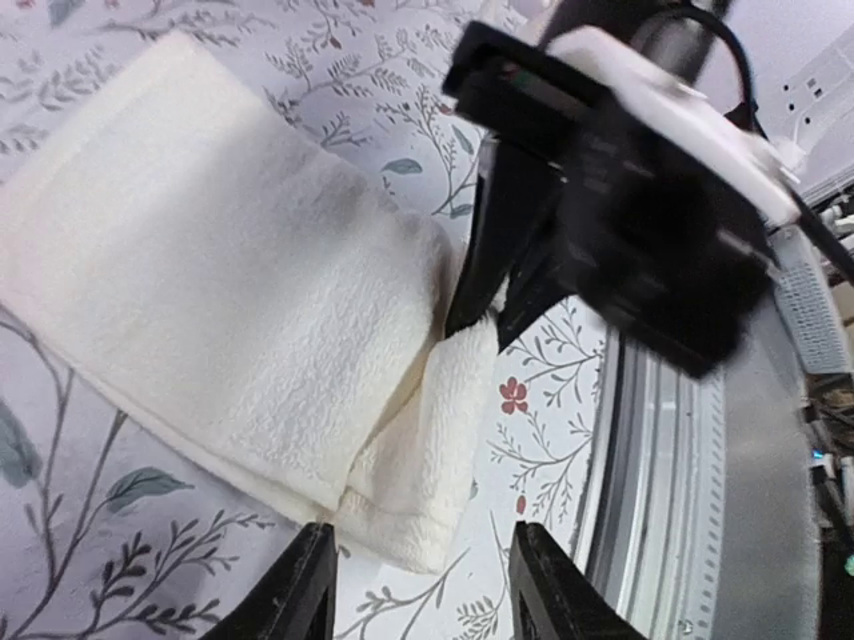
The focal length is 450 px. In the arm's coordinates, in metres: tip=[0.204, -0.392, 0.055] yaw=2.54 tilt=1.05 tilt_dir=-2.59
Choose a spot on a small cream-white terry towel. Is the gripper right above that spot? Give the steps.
Small cream-white terry towel: pixel (218, 272)
Where the gripper would land: (354, 539)
Offset right in the image ≈ -0.049 m
Offset up in the image ≈ 0.079 m
Image right, in the arm's axes = (cos(yaw), sin(yaw)) = (cos(2.54), sin(2.54)) = (-0.824, 0.566)
Image up, in the arm's axes = (-sin(yaw), cos(yaw)) = (-0.566, -0.824)
Move = offset right × image right + offset up × image up = -0.049 × (-0.824, 0.566) + 0.079 × (-0.566, -0.824) = (-0.004, -0.093) m
New position = tip + move = (0.204, -0.392) + (-0.004, -0.093) = (0.200, -0.485) m
Length of the move = √((-0.004)² + (-0.093)²) = 0.093 m
Lined up (within 0.02 m)? 0.093 ≥ 0.02, so no
